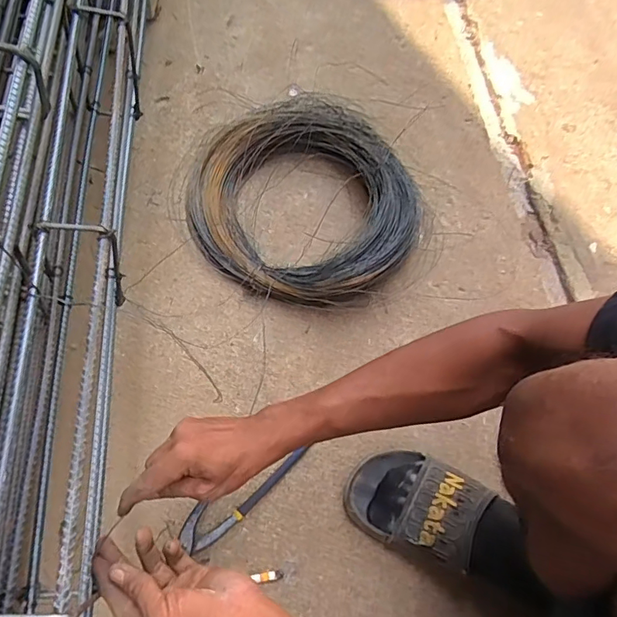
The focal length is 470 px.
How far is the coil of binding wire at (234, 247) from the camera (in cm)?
69.3
